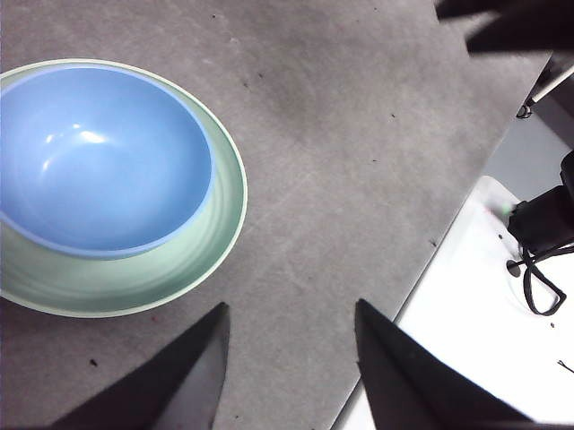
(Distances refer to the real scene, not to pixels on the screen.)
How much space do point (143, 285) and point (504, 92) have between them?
59.1 cm

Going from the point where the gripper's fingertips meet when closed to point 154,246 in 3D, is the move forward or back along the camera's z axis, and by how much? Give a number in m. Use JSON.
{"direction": "forward", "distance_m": 0.135}

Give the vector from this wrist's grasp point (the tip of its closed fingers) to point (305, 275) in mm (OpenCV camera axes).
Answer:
(9, 21, 221)

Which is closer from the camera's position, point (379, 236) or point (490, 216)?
point (379, 236)

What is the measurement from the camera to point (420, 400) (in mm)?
73

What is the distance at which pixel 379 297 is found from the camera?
0.366 m

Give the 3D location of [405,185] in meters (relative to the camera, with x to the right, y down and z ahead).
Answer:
(0.121, -0.032, 0.442)

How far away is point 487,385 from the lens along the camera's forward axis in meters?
0.375

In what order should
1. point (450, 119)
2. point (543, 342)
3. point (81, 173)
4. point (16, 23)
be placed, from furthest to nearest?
point (450, 119), point (543, 342), point (16, 23), point (81, 173)

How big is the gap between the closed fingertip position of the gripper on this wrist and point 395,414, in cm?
4.3

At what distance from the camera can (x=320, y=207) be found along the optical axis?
380 millimetres

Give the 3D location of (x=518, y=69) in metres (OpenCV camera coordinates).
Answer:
(0.369, -0.240, 0.671)

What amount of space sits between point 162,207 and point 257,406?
0.511 ft

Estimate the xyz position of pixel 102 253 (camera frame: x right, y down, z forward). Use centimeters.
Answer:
(-11.4, 2.2, 24.3)

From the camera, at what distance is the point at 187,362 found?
87 mm

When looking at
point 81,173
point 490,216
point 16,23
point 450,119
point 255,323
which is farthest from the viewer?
point 450,119

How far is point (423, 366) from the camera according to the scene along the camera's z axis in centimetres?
8.3

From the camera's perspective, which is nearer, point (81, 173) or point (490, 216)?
point (81, 173)

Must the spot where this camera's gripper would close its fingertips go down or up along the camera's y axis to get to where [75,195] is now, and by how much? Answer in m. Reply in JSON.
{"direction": "up", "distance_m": 0.043}

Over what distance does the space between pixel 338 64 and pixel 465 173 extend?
0.658 ft

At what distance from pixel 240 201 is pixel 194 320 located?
0.304 ft

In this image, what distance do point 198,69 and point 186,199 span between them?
0.521 ft

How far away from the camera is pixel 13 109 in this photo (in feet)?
0.801

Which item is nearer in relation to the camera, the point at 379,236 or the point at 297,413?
the point at 297,413

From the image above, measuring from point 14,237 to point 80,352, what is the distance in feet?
0.263

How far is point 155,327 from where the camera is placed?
28.1 cm

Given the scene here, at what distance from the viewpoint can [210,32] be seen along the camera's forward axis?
41.1 cm
